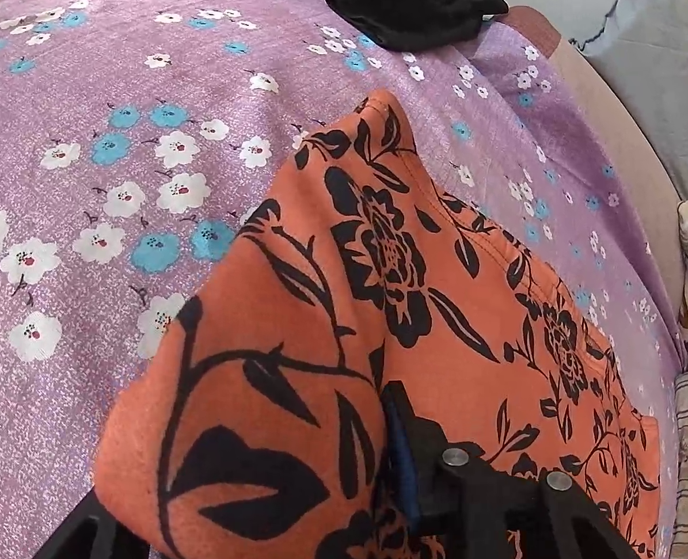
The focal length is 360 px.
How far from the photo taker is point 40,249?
0.096 meters

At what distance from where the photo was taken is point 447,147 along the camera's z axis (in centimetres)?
30.6

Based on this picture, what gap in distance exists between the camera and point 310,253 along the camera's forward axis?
0.123 metres

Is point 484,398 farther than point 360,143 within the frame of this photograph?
No

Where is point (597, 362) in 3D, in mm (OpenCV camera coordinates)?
(214, 66, 234)

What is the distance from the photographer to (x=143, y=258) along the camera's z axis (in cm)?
12.0

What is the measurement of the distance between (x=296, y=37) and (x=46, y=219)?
277 mm

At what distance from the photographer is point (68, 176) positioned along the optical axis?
0.115 m

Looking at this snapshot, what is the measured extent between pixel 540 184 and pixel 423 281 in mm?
347

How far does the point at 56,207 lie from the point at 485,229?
0.239 meters

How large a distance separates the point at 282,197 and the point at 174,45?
0.586ft

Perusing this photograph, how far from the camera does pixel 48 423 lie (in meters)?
0.075

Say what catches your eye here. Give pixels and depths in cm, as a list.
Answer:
- black garment (408, 14): 36.8 cm
- orange garment (448, 308): 16.2 cm

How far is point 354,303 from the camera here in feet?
0.409

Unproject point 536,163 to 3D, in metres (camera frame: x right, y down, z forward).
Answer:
(0.267, -0.164, 0.419)

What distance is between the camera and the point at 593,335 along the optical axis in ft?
0.809

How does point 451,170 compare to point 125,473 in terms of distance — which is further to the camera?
point 451,170

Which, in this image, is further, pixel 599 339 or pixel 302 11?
pixel 302 11
